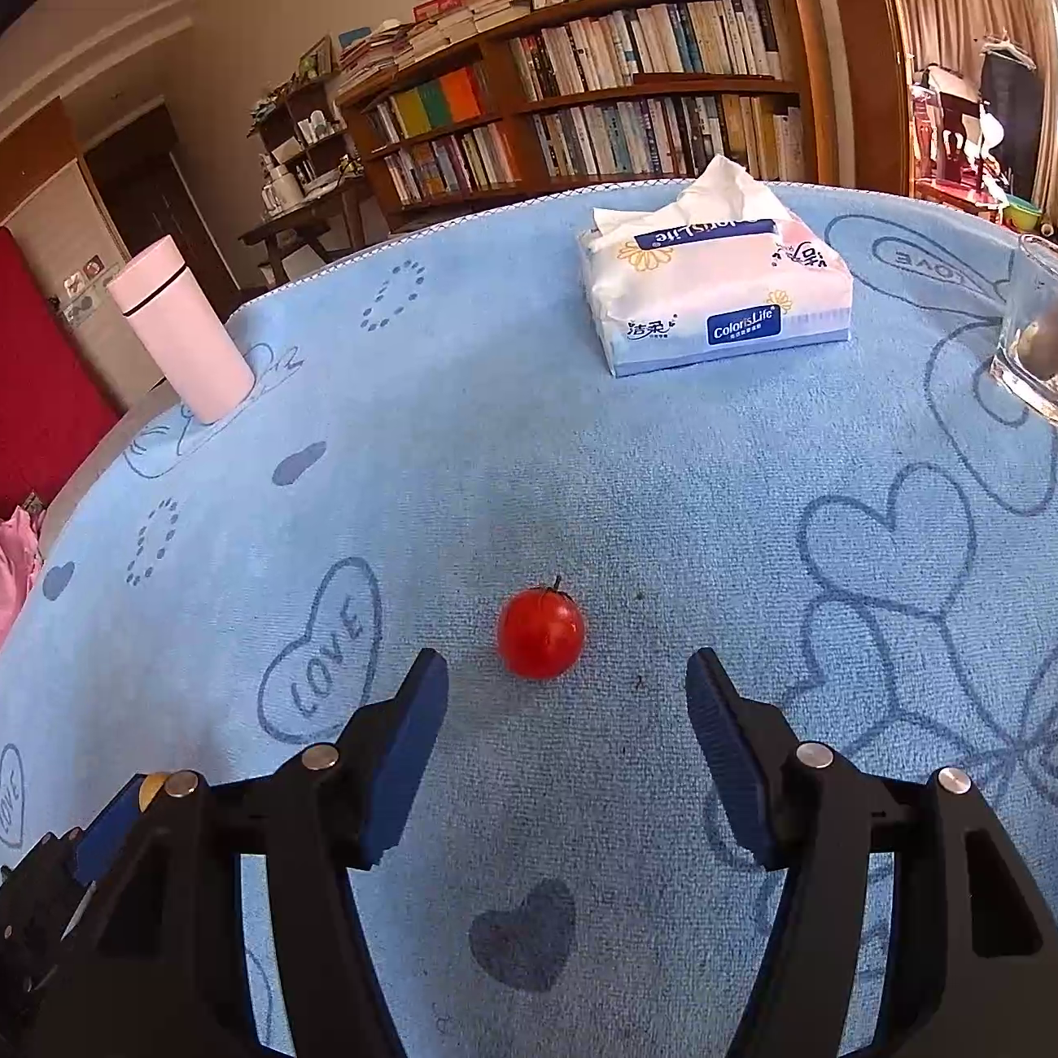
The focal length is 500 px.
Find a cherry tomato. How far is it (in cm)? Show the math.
Position in the image: (543, 626)
Edges: (501, 657), (578, 609)
Apparent size = sqrt((578 - 501)**2 + (657 - 609)**2) = 91 px
Actual size ~ 2.7 cm
Depth = focal length * actual size / apparent size = 500 * 2.7 / 91 = 14.8 cm
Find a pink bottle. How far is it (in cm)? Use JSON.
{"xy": [181, 310], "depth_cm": 26.3}
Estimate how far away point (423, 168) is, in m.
1.390
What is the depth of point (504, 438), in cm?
22.0
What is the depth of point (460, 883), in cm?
12.0
